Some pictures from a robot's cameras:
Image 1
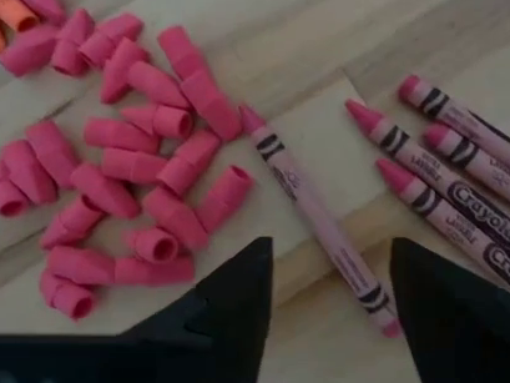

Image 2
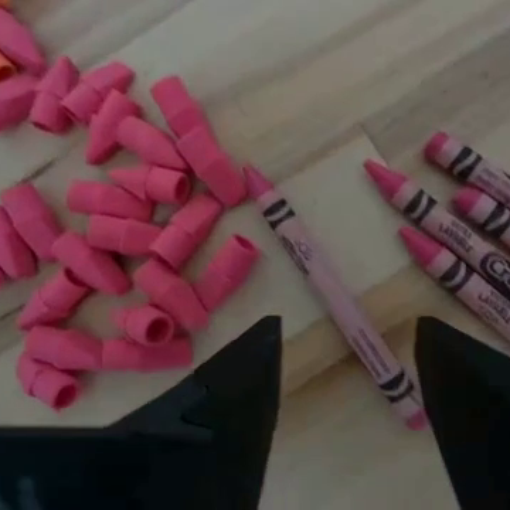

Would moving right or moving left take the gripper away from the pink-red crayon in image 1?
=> Left.
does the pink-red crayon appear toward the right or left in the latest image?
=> Right.
